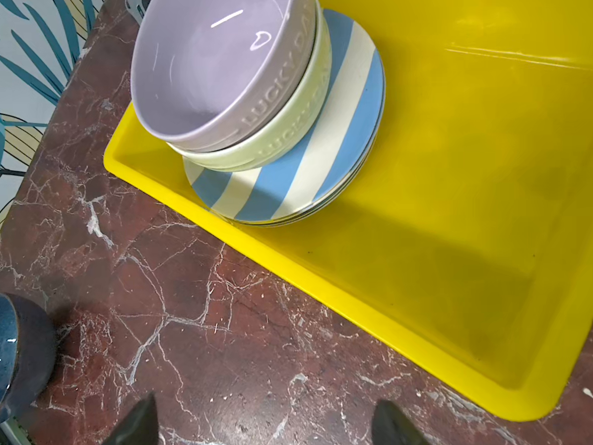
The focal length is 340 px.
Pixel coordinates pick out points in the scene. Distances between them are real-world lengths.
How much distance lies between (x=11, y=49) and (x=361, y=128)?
0.635 m

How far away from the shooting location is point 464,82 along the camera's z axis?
0.303 m

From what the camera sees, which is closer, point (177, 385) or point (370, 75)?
point (370, 75)

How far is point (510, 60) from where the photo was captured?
0.965 feet

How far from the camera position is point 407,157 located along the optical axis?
0.305 m

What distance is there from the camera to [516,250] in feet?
0.854

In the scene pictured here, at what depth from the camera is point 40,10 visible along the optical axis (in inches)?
21.97

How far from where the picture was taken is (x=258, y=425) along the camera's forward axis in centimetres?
29.5

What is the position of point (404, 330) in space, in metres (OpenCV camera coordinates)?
(0.055, 0.053, 0.185)

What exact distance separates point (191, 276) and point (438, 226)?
24.4 centimetres

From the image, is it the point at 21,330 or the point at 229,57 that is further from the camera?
the point at 21,330

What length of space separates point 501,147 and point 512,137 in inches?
0.42

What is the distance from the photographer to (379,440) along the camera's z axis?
92 mm

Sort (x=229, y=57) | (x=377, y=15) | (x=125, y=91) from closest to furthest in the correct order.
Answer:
(x=229, y=57) → (x=377, y=15) → (x=125, y=91)

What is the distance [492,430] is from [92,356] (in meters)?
0.399

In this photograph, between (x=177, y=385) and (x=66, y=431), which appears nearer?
(x=177, y=385)

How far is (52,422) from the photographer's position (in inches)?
14.87

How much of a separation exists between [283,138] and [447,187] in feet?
0.456

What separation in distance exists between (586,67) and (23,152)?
2.595 ft

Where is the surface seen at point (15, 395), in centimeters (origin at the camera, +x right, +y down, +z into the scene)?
(-30.4, 17.5, 33.7)

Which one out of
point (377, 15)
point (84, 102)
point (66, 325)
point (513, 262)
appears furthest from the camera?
point (84, 102)

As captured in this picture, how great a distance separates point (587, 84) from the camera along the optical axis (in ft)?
0.888

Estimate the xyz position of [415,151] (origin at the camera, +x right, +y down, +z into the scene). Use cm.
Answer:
(10.0, -5.7, 30.3)
